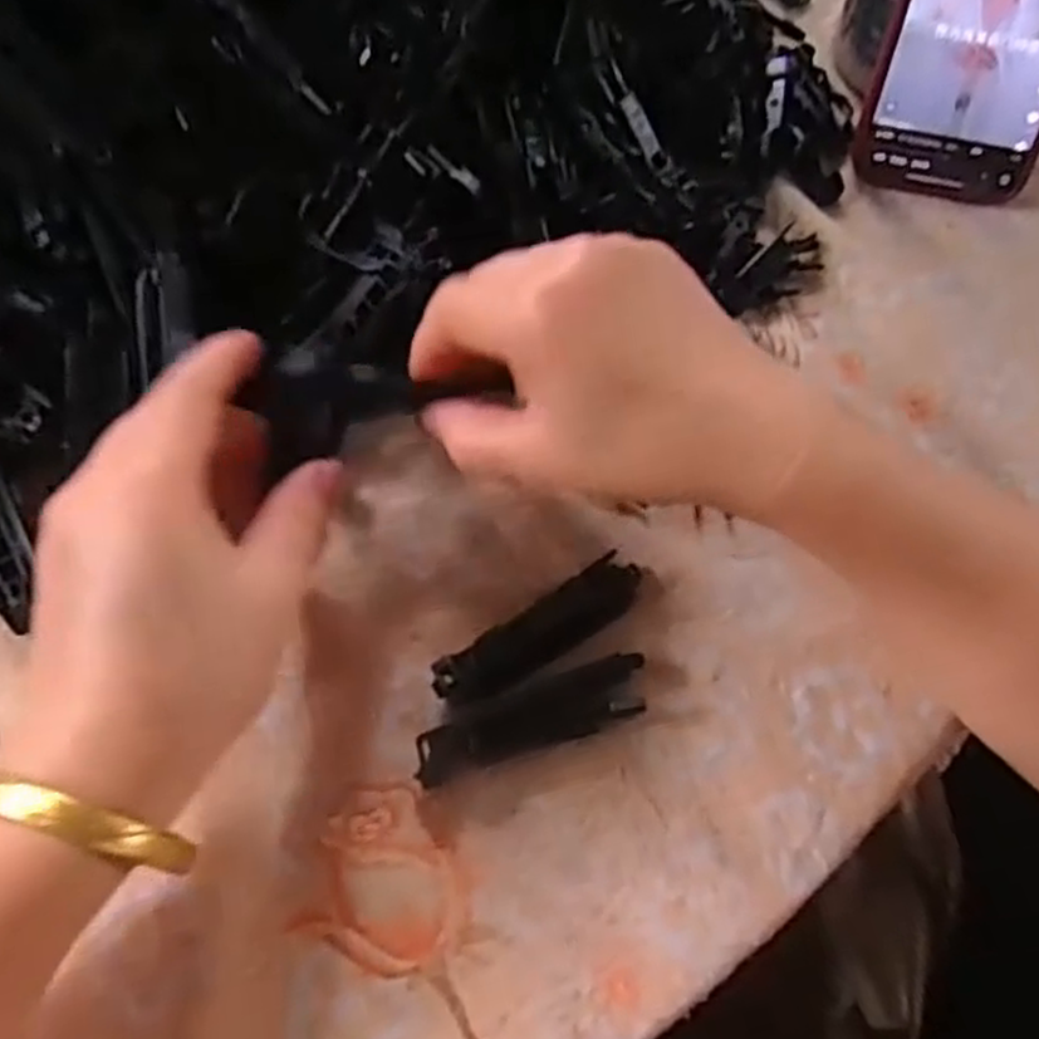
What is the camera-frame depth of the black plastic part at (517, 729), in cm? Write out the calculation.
Edge pixels: (417, 745), (641, 671)
Actual size parallel to the image plane ≈ 7.4 cm
Apparent size = √((641 − 417)² + (745 − 671)²) = 236 px
Focal length ≈ 960 px
Depth = focal length × actual size / apparent size = 960 × 7.4 / 236 = 30.1 cm
